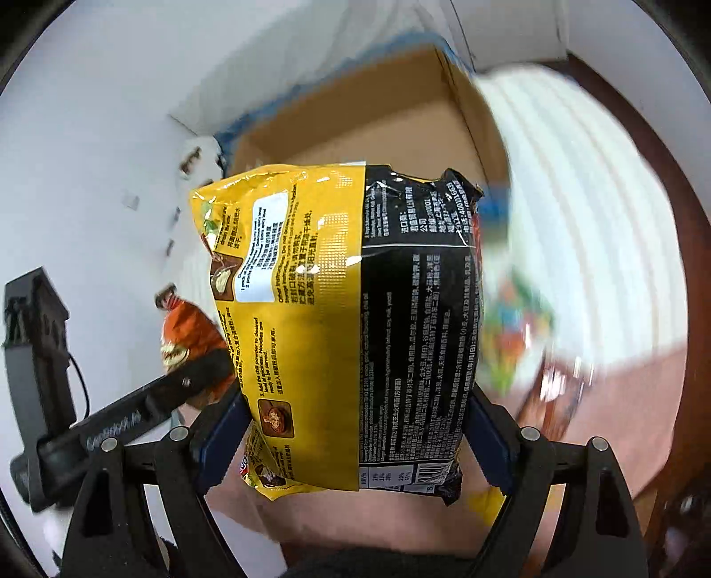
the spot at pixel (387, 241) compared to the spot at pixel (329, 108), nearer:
The spot at pixel (387, 241).
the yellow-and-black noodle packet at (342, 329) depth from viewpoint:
3.0in.
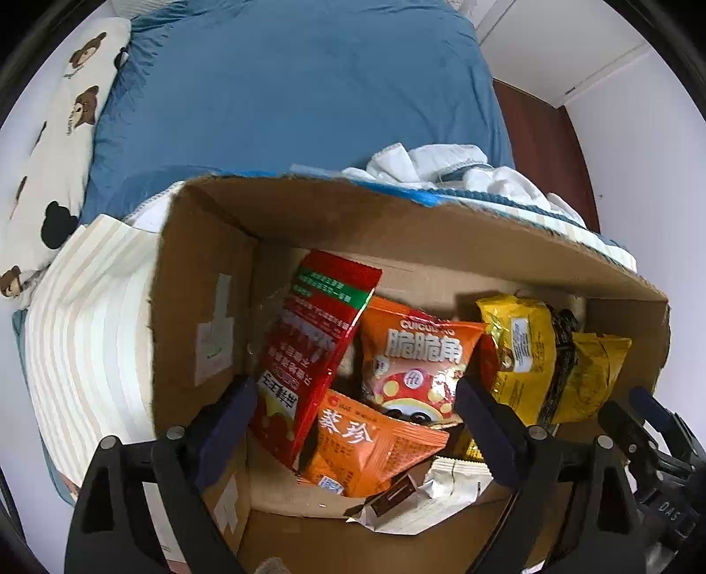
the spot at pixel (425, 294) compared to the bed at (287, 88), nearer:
The spot at pixel (425, 294).
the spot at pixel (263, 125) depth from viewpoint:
17.9in.
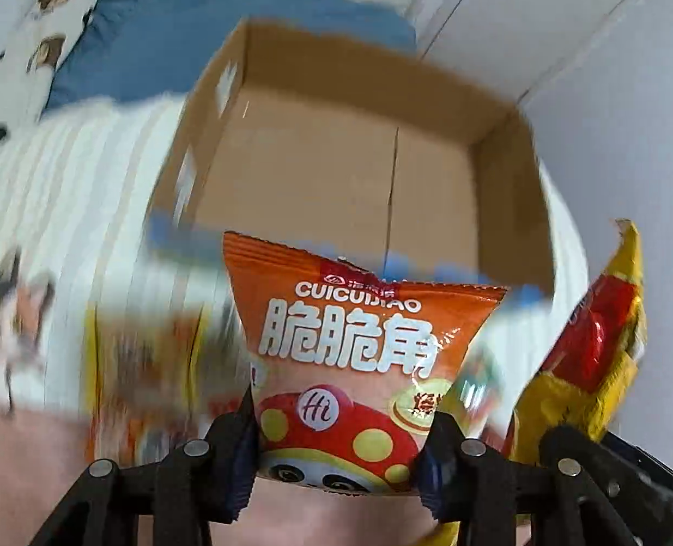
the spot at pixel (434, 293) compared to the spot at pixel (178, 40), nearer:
The spot at pixel (434, 293).
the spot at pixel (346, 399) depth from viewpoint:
3.1in.
